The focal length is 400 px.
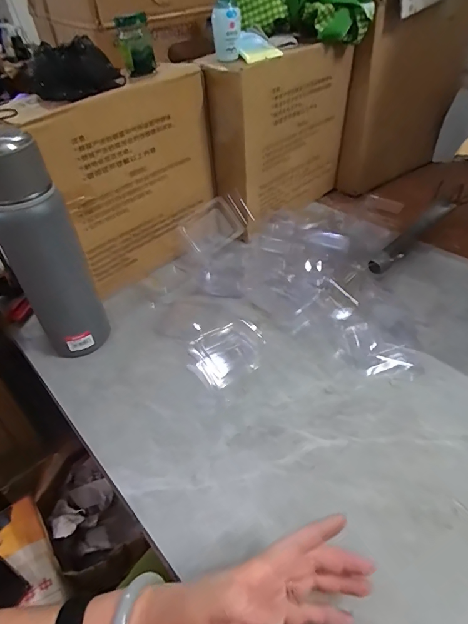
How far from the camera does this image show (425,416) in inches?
17.16

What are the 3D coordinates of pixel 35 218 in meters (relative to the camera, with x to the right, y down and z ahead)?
(-0.212, -0.100, 0.414)

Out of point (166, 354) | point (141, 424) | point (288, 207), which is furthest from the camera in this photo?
point (288, 207)

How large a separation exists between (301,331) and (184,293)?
0.196 metres

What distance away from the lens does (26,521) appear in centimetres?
63.0

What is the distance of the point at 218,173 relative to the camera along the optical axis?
0.663m

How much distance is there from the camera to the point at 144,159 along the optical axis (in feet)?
1.856

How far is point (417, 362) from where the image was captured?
485mm

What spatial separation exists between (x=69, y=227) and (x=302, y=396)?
335mm

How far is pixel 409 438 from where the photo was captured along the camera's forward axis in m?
0.418

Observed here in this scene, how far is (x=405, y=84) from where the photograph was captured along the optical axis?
76.2 cm

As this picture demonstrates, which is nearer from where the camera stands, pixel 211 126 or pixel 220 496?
pixel 220 496

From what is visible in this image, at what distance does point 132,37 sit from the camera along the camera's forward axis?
524 mm

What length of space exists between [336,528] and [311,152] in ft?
2.089

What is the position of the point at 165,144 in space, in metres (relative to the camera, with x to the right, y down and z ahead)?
(-0.102, -0.247, 0.581)

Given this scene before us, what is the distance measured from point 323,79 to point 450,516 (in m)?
0.652

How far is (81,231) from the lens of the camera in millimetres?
536

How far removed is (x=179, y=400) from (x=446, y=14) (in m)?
0.815

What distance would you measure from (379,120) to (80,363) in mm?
698

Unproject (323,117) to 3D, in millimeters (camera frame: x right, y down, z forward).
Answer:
(159, -349, 722)

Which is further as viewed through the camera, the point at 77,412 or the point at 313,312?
the point at 313,312

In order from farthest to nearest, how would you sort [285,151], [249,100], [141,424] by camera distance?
[285,151] > [249,100] > [141,424]

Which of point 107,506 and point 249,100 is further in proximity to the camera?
point 107,506
